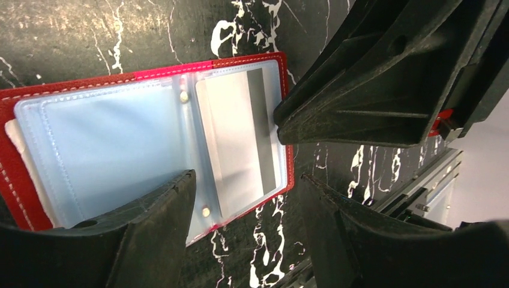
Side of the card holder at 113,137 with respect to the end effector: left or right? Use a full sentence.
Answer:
With respect to the fingers, the card holder at 113,137 is located on the left.
